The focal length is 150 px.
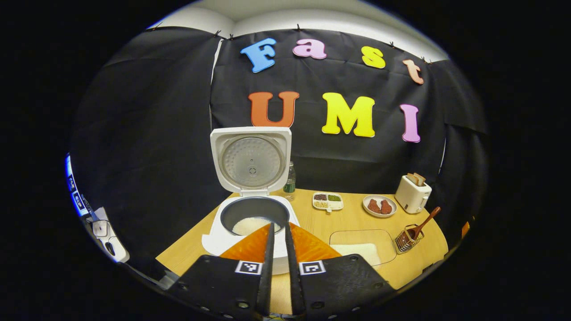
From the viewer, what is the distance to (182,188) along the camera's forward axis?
2.236ft

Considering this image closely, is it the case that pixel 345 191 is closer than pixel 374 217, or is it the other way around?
pixel 374 217

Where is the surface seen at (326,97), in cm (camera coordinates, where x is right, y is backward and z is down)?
(24.0, -71.8, -42.5)

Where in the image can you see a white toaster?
(412, 192)

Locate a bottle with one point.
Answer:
[290, 180]

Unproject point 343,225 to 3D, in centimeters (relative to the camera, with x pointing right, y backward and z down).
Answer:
(22.7, -47.2, 27.9)

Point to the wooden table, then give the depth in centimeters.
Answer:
(348, 220), 49.8 centimeters

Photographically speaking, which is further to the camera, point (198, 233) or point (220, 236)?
point (198, 233)

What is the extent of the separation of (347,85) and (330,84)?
103mm

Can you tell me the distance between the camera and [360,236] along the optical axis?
0.395 m

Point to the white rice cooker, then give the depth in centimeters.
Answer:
(223, 232), 27.4 centimeters

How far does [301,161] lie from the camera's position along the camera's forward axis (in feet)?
2.774

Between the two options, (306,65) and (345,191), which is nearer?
(306,65)

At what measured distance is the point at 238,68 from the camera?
71.8 centimetres

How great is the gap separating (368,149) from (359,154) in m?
0.069

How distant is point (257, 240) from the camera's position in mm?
99

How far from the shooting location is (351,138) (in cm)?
75.9

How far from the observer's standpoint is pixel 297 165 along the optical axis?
85.4 cm

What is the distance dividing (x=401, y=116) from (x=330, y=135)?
0.529 meters

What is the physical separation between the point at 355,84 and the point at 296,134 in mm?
519

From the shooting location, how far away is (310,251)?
81mm

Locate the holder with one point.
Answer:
(407, 239)

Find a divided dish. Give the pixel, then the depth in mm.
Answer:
(328,201), 641 mm
